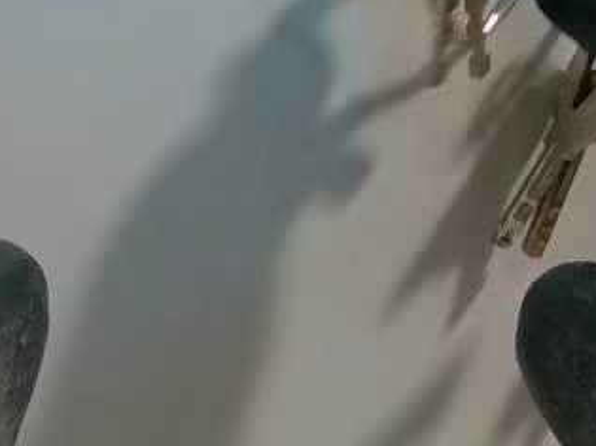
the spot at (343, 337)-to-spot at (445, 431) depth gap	3.2 cm
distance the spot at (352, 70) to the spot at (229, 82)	3.0 cm
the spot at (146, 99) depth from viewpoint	15.5 cm
